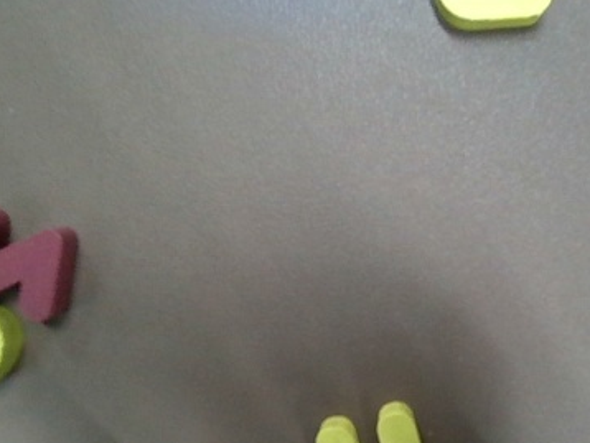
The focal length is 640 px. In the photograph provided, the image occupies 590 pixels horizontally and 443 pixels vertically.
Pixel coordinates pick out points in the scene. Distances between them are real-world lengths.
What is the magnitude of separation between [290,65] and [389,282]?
53 millimetres

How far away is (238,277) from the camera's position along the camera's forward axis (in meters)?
0.150

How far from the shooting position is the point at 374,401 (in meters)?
0.146

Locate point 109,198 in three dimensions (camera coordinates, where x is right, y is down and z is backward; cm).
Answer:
(-4.2, -0.5, -15.3)

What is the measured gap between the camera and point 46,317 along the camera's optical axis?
0.147 m

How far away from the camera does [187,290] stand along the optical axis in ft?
0.496

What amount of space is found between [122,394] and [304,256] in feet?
0.181

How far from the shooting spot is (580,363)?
0.458 feet

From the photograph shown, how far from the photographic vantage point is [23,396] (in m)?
0.158

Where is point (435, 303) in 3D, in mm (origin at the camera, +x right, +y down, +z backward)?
(32, 19, -144)

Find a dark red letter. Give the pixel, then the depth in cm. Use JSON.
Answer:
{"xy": [15, 267], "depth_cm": 14.8}

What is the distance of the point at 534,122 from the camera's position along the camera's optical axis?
0.139m

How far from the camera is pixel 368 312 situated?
0.478 feet

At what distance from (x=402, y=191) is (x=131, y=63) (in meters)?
0.067
